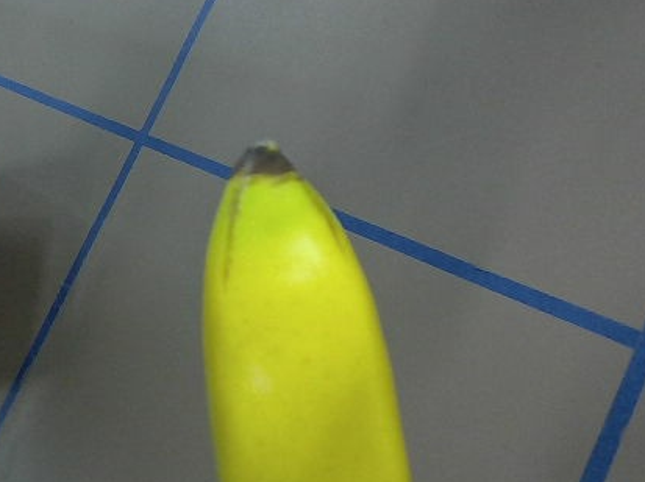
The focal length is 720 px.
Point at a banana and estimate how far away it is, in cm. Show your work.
Position in the image: (305, 412)
Opposite edges: (205, 364), (383, 341)
Size in the image = sqrt((383 - 205)^2 + (364 - 341)^2) = 179 px
Actual size: about 3.4 cm
Distance from the camera = focal length * actual size / size in the image = 720 * 3.4 / 179 = 13.7 cm
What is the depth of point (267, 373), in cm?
12.8
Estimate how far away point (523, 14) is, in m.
0.47
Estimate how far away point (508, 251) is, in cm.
42.1
